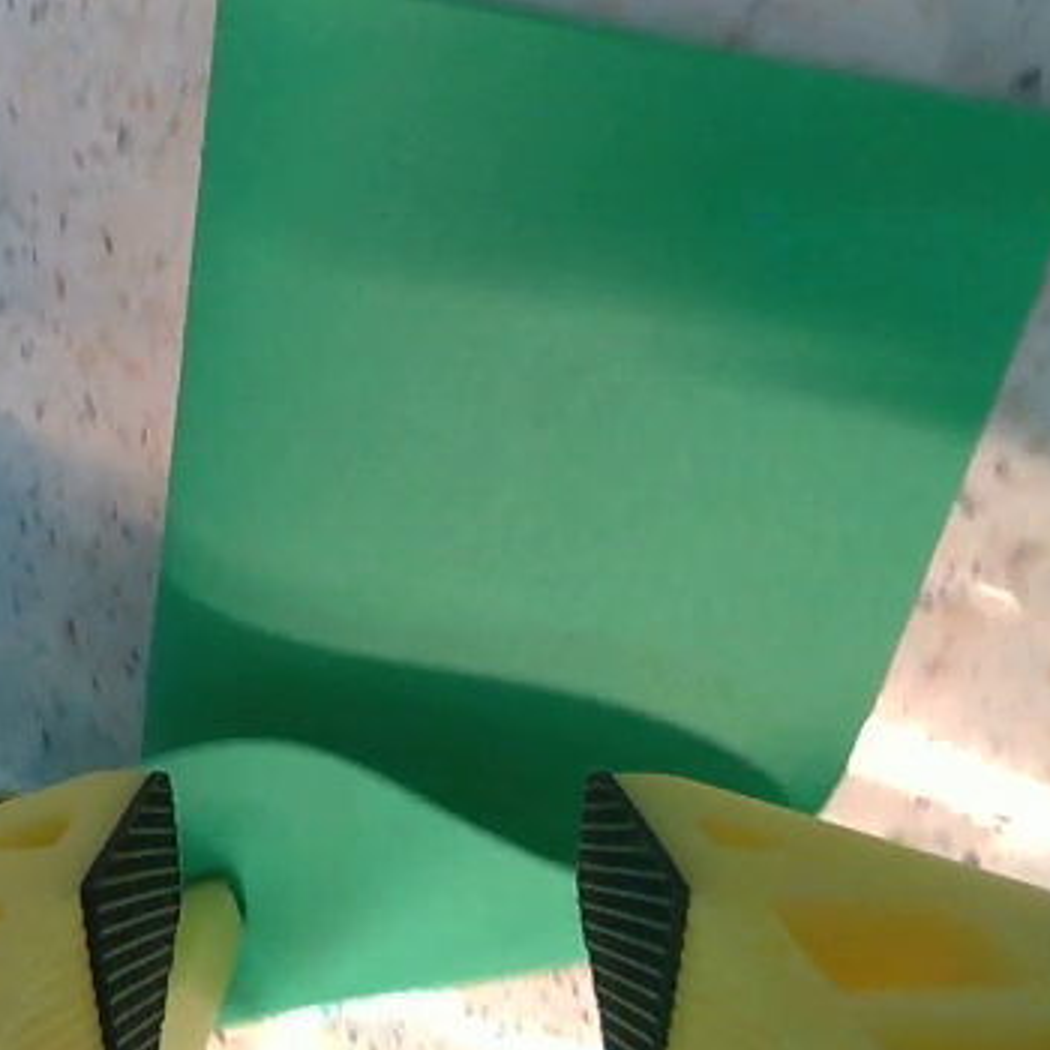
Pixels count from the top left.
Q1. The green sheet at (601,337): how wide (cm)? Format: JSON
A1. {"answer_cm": 9.9}

